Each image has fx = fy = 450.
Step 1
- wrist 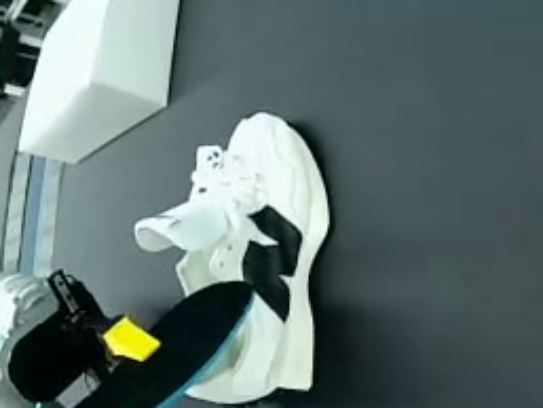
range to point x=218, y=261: 37.2 cm
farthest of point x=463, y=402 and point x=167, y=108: Point x=167, y=108
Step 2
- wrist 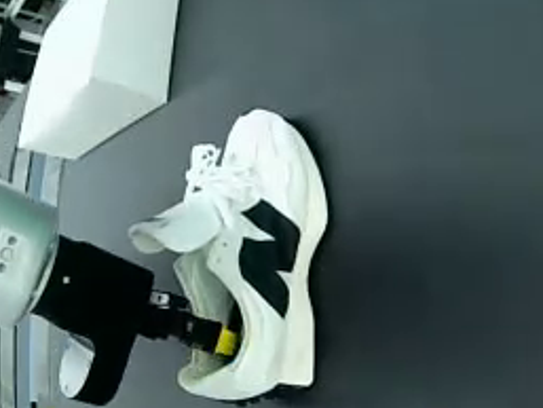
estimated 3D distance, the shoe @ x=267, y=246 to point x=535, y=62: 28.7 cm
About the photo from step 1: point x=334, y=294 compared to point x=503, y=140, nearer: Point x=503, y=140
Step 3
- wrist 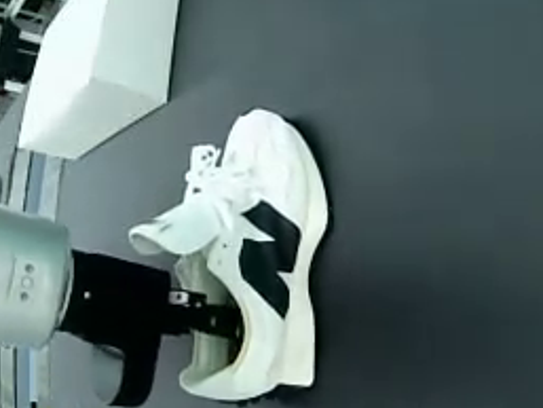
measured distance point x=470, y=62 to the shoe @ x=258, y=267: 26.4 cm
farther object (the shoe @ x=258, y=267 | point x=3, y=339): The shoe @ x=258, y=267
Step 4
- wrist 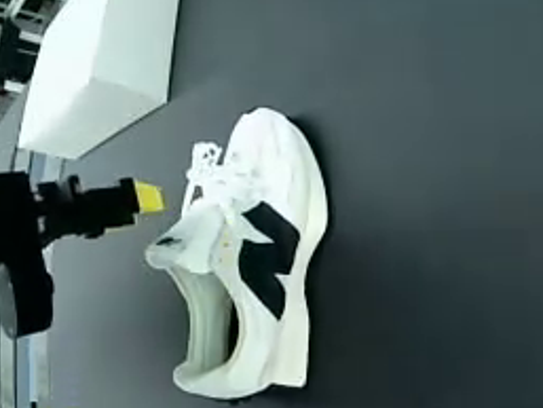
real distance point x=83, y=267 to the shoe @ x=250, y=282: 56.4 cm
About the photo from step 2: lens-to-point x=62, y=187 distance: 97.4 cm
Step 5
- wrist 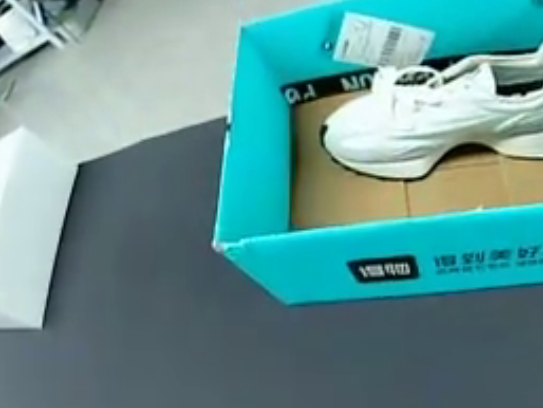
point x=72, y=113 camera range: 245.4 cm
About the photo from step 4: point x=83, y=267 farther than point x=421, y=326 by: 47.1 cm
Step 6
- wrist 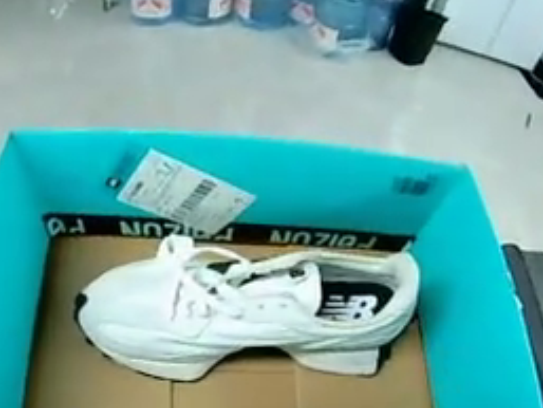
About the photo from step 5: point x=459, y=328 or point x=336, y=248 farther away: Point x=459, y=328
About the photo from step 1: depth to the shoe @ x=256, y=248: 39.2 cm
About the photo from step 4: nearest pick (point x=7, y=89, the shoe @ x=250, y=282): The shoe @ x=250, y=282
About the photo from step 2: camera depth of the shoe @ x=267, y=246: 39.3 cm
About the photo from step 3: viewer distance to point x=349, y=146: 42.8 cm
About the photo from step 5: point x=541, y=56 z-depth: 37.9 cm
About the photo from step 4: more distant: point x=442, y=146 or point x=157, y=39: Point x=157, y=39
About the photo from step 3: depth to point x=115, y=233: 73.3 cm
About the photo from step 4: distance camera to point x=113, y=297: 70.8 cm
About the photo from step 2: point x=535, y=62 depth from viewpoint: 31.0 cm
